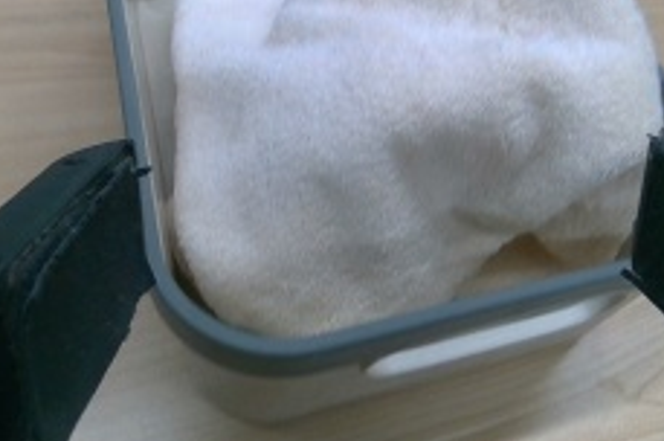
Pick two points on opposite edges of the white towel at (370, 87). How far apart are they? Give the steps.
Real span ≈ 15.7 cm
Edges: (178, 138), (641, 17)
Span in the image = √((641 - 178)² + (138 - 17)²) = 479 px
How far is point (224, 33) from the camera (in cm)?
26.8
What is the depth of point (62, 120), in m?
0.30
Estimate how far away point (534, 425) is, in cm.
23.7
